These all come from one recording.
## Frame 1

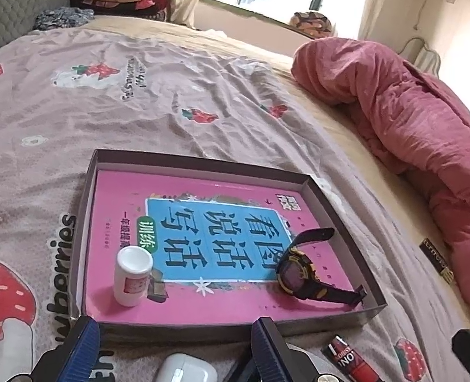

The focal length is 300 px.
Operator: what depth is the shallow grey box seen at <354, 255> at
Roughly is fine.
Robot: 34 cm
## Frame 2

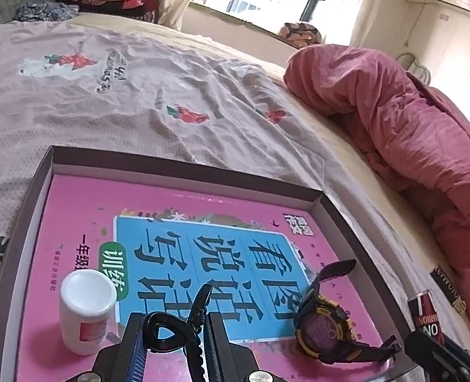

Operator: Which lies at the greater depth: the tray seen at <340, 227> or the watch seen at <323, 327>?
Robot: the tray
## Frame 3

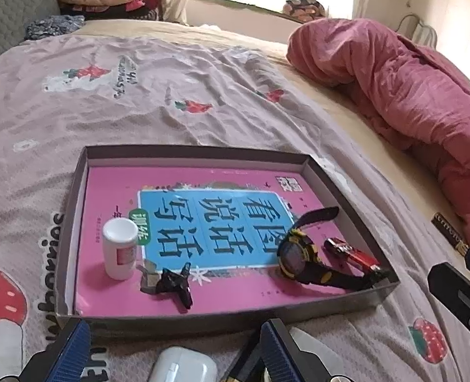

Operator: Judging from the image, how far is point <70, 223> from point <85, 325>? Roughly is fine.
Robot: 16 cm
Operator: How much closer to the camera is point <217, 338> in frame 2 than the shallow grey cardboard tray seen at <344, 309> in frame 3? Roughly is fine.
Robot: 17 cm
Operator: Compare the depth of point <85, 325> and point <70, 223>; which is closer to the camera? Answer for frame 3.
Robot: point <85, 325>
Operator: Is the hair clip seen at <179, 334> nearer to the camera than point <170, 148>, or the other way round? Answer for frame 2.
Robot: the hair clip seen at <179, 334>
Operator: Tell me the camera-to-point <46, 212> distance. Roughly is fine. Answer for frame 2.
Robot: 20 cm
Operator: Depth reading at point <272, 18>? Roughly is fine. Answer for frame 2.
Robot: 332 cm
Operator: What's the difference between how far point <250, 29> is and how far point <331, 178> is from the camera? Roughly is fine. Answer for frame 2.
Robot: 222 cm
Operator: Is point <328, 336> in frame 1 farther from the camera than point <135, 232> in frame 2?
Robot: yes
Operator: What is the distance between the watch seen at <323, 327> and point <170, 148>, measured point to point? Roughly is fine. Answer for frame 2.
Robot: 27 cm
